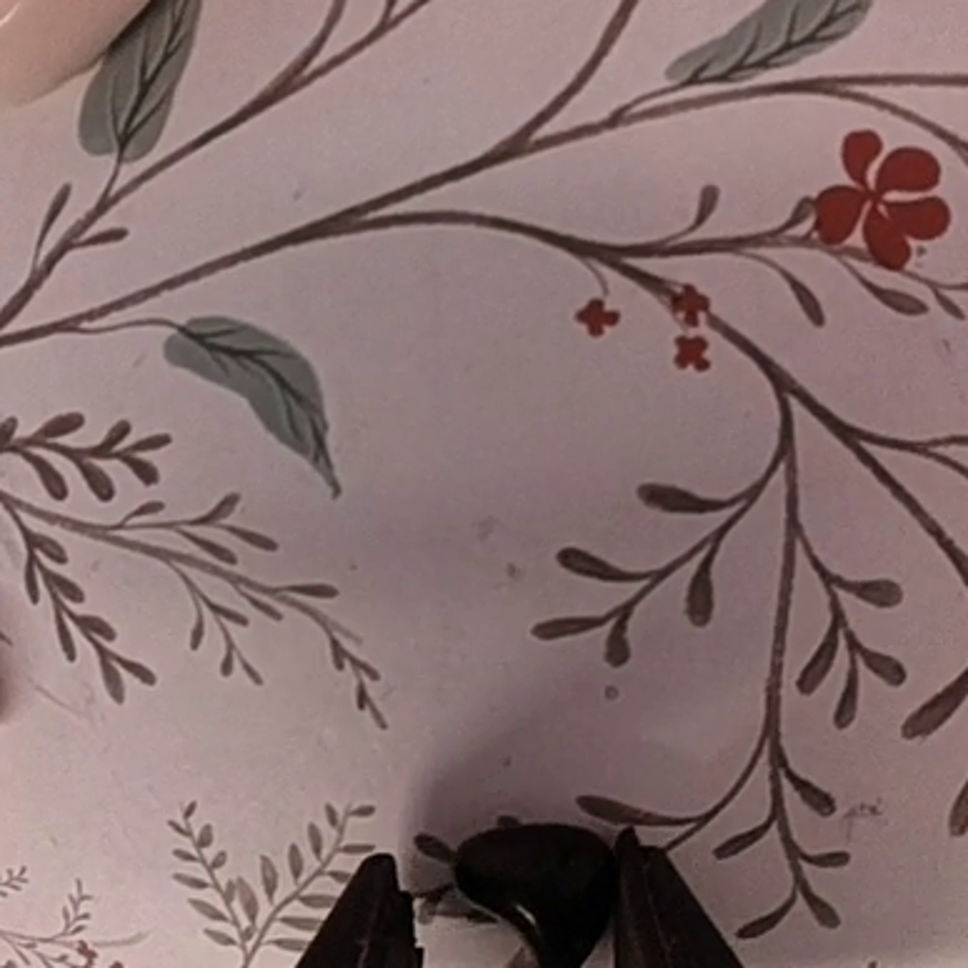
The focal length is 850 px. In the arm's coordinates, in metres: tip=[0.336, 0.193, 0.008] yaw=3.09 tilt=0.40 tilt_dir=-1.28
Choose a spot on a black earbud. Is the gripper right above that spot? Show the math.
Black earbud: at (544, 879)
Where the gripper would land: (511, 886)
Offset right in the picture ~ 0.004 m
Offset up in the picture ~ 0.002 m
Picture right, in the arm's axes = (cos(yaw), sin(yaw)) = (cos(3.09), sin(3.09)) = (-0.999, 0.052)
Picture up, in the arm's axes = (-sin(yaw), cos(yaw)) = (-0.052, -0.999)
Move = offset right * picture right + offset up * picture up = 0.004 * (-0.999, 0.052) + 0.002 * (-0.052, -0.999) = (-0.004, -0.002) m
Target = tip + move = (0.336, 0.193) + (-0.004, -0.002) = (0.332, 0.191) m
Length of the move = sqrt((-0.004)**2 + (-0.002)**2) = 0.004 m
Lined up (within 0.02 m)? 0.004 < 0.02, so yes
